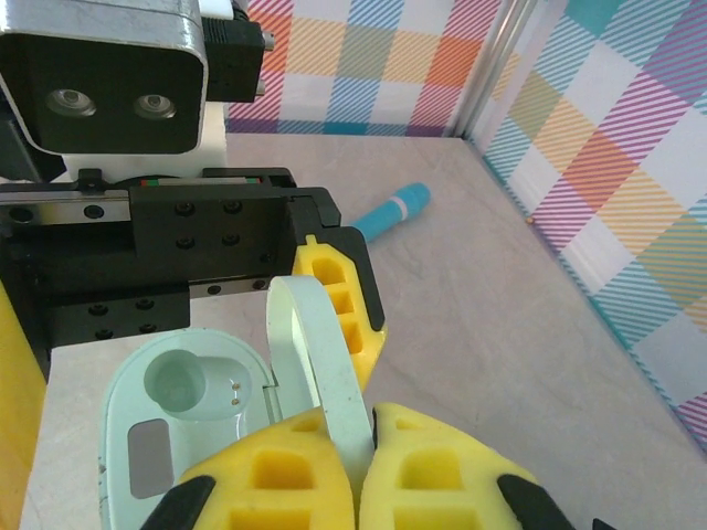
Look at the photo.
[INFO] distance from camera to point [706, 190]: 50 centimeters
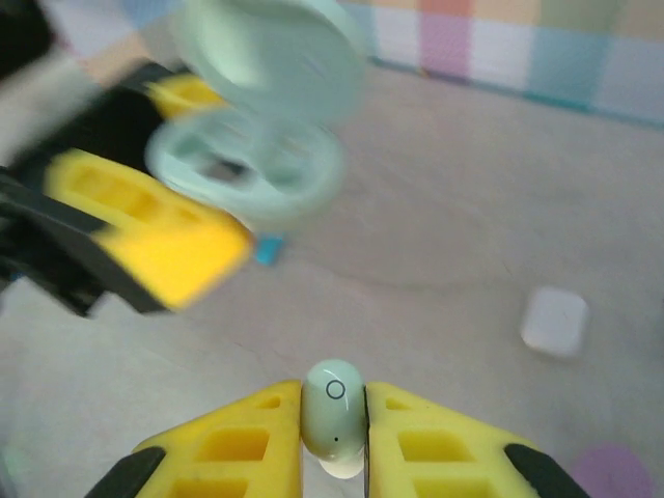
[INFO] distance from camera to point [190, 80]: 15 centimeters
